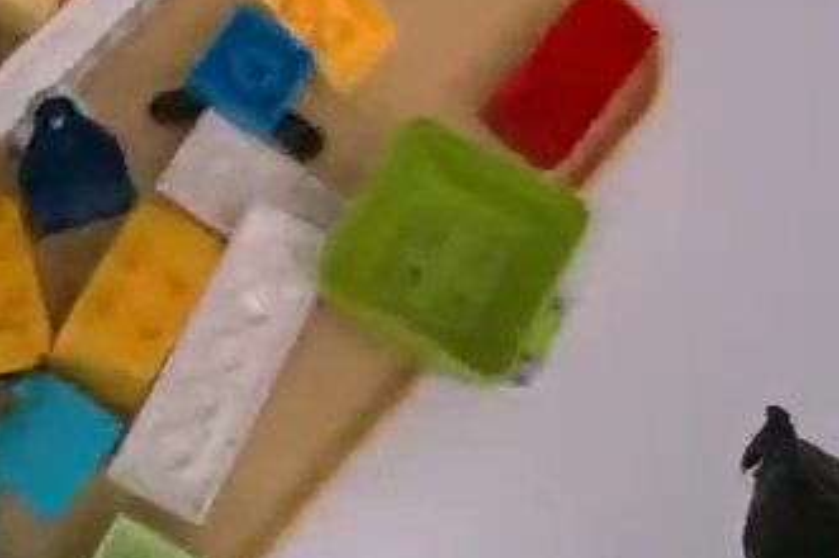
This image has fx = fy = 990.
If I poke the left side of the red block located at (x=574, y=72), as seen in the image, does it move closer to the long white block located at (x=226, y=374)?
No

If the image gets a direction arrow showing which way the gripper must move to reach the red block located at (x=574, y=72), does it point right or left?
Right

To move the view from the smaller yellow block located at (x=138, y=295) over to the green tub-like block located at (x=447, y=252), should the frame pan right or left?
Right

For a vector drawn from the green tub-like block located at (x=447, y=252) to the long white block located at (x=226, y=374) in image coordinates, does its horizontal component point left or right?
Left

